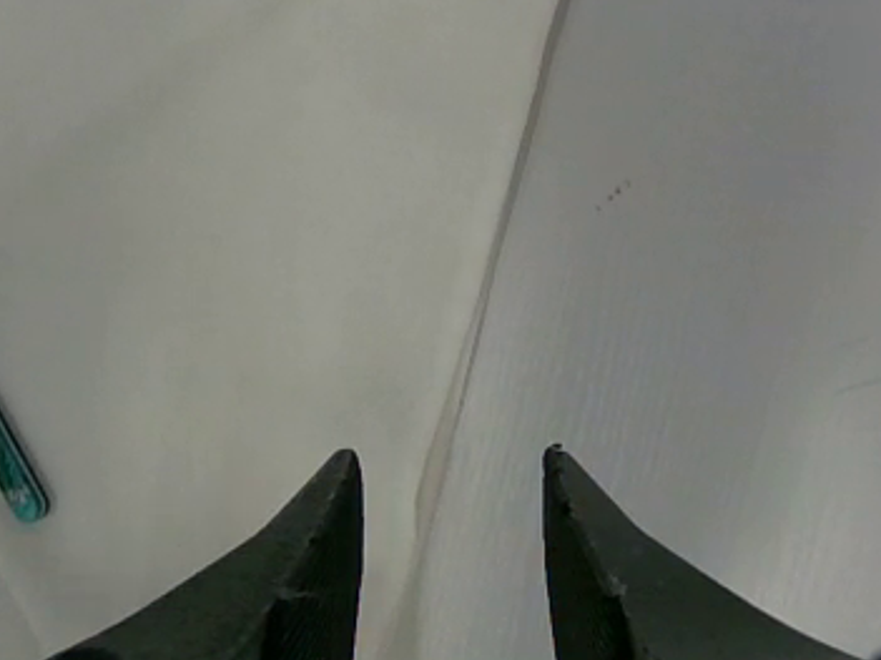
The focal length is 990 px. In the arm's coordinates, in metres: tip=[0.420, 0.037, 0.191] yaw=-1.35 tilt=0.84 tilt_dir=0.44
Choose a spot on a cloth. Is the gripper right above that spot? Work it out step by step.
Cloth: at (174, 13)
Spot straight below the gripper: (584, 365)
Offset right in the image ≈ -0.145 m
Offset up in the image ≈ 0.124 m
Image right, in the arm's axes = (cos(yaw), sin(yaw)) = (cos(-1.35), sin(-1.35)) = (0.219, -0.976)
Image up, in the arm's axes = (-sin(yaw), cos(yaw)) = (0.976, 0.219)
Move = offset right × image right + offset up × image up = -0.145 × (0.219, -0.976) + 0.124 × (0.976, 0.219) = (0.089, 0.169) m
Target = tip + move = (0.420, 0.037) + (0.089, 0.169) = (0.509, 0.206) m
Length of the move = √(0.089² + 0.169²) = 0.191 m
Lined up (within 0.02 m)? 0.191 ≥ 0.02, so no
